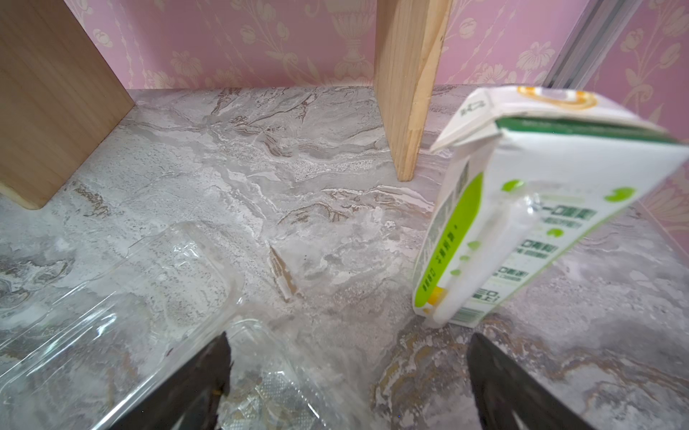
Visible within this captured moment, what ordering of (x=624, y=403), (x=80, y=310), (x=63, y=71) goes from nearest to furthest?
1. (x=624, y=403)
2. (x=80, y=310)
3. (x=63, y=71)

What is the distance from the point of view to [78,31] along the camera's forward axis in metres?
0.295

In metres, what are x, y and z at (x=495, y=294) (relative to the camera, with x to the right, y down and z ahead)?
(0.076, 0.039, 0.121)

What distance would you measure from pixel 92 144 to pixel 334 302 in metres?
0.363

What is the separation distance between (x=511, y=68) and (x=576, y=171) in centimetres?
42.8

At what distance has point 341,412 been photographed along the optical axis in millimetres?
142

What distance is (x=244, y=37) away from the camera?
368 millimetres

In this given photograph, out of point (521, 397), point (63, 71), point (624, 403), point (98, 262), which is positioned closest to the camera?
point (521, 397)

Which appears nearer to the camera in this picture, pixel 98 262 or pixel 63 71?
pixel 98 262

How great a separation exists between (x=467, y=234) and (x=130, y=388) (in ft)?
0.709

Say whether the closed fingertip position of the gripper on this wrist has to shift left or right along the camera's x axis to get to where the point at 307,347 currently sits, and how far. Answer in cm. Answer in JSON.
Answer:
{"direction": "left", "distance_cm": 2.6}

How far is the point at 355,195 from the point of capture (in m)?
0.245

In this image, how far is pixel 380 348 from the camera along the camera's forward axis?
6.36 inches

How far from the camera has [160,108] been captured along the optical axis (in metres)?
0.366

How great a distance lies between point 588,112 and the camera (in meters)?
0.068

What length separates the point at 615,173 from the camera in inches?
2.43

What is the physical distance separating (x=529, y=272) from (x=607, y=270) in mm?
157

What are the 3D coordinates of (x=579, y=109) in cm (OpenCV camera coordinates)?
(6.8, -2.7, 6.9)

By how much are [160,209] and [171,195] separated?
0.017 metres

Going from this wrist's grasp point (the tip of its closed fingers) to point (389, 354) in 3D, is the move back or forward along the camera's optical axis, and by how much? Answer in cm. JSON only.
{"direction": "forward", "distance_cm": 6.4}

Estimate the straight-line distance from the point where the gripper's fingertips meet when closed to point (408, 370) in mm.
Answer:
84

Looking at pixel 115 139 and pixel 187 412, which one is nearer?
pixel 187 412

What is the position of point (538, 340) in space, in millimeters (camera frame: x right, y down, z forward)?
(129, 81, 161)

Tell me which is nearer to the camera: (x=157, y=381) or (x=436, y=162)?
(x=157, y=381)

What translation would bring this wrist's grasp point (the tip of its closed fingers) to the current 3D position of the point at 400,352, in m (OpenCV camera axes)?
(0.036, 0.037, 0.065)

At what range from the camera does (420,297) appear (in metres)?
0.151

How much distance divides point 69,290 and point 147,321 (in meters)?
0.080
